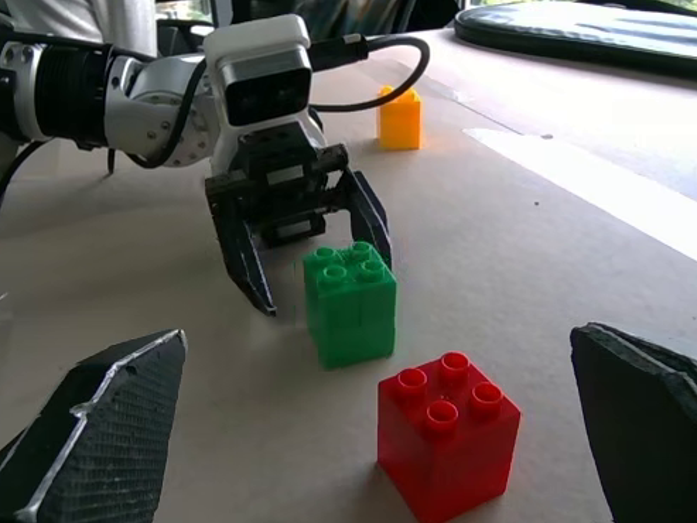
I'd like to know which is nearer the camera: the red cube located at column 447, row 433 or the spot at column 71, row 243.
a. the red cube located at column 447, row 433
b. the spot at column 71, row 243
a
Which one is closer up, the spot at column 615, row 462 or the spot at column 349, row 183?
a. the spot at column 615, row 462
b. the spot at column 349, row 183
a
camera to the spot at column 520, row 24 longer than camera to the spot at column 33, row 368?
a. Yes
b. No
a
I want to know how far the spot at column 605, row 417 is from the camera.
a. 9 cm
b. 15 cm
a
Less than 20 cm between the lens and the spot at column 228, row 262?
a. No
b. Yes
a
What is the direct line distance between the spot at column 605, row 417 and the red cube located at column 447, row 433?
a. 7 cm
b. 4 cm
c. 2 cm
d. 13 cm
a
